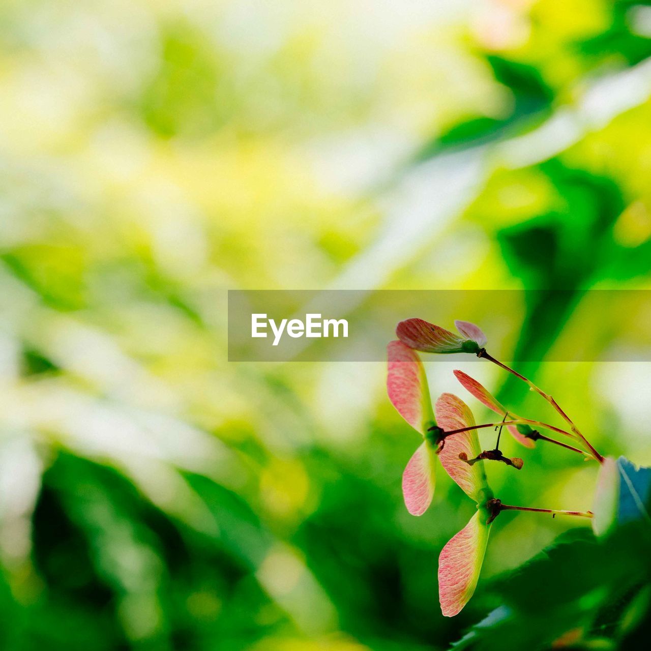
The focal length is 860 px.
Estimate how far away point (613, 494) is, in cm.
9.1
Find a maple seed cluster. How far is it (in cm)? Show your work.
Position in the image: (462, 446)
Edges: (439, 326), (465, 604)
Size in the image = sqrt((465 - 439)^2 + (604 - 326)^2) = 279 px
True size ≈ 3.7 cm
Distance = focal length * true size / size in the image = 860 * 3.7 / 279 = 11.4 cm
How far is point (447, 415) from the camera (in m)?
0.117
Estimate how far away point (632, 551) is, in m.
0.080
